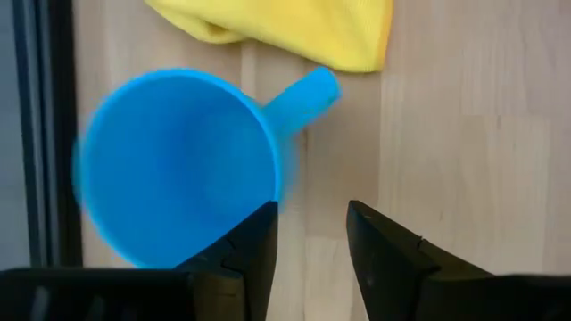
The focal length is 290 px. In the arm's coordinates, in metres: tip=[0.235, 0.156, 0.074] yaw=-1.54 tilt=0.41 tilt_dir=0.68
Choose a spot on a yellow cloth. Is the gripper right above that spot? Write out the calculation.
Yellow cloth: at (332, 30)
Spot straight below the gripper: (334, 191)
Gap right in the picture ≈ 0.001 m
Gap up in the picture ≈ 0.093 m
Picture right, in the arm's axes = (cos(yaw), sin(yaw)) = (cos(-1.54), sin(-1.54)) = (0.031, -1.000)
Picture up, in the arm's axes = (-sin(yaw), cos(yaw)) = (1.000, 0.031)
Move = gap right · picture right + gap up · picture up = 0.001 · (0.031, -1.000) + 0.093 · (1.000, 0.031) = (0.093, 0.002) m
New position = tip + move = (0.235, 0.156) + (0.093, 0.002) = (0.328, 0.158) m
Length of the move = √(0.093² + 0.002²) = 0.093 m
Lined up (within 0.02 m)? 0.093 ≥ 0.02, so no
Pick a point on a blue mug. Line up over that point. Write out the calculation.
Blue mug: at (187, 151)
Spot straight below the gripper: (334, 191)
Gap right in the picture ≈ -0.075 m
Gap up in the picture ≈ 0.024 m
Picture right, in the arm's axes = (cos(yaw), sin(yaw)) = (cos(-1.54), sin(-1.54)) = (0.031, -1.000)
Picture up, in the arm's axes = (-sin(yaw), cos(yaw)) = (1.000, 0.031)
Move = gap right · picture right + gap up · picture up = -0.075 · (0.031, -1.000) + 0.024 · (1.000, 0.031) = (0.022, 0.076) m
New position = tip + move = (0.235, 0.156) + (0.022, 0.076) = (0.257, 0.232) m
Length of the move = √(0.022² + 0.076²) = 0.079 m
Already lined up (within 0.02 m)? 0.079 ≥ 0.02, so no
